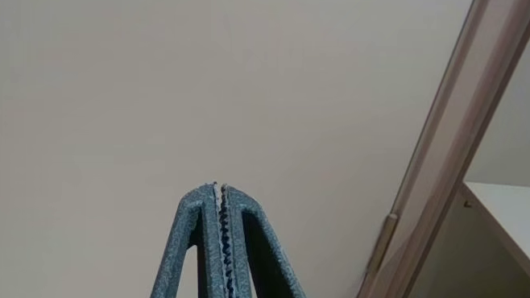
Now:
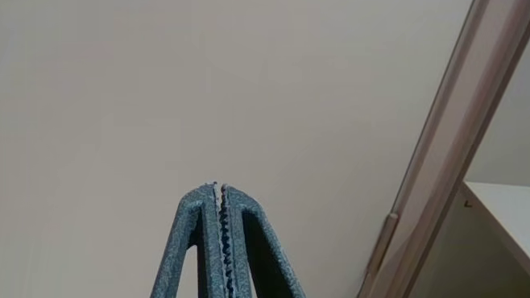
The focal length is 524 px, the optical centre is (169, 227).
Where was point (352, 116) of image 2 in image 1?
[352, 116]
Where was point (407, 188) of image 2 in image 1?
[407, 188]
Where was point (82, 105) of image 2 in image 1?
[83, 104]
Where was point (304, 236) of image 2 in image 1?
[303, 236]
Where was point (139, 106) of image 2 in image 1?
[140, 106]
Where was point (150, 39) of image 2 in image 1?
[150, 38]
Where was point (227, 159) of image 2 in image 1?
[227, 158]
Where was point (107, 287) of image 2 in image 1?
[107, 286]
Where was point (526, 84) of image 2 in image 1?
[526, 85]
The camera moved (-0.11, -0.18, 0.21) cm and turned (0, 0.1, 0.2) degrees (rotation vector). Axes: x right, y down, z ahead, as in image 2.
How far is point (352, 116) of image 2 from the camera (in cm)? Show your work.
Match in image 1: (352, 116)
Lens distortion: small
With the camera's turn undone = (352, 116) rotated by (0, -0.1, -0.2) degrees = (351, 115)
Shift in x = 351 - 352 = -1 px, too small to triangulate
Depth ≈ 70.8 cm
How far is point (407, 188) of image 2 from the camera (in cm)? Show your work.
Match in image 1: (407, 188)
Lens distortion: small
With the camera's turn undone = (407, 188) rotated by (0, -0.1, -0.2) degrees = (406, 187)
Shift in x = 406 - 407 = -1 px, too small to triangulate
Depth ≈ 80.9 cm
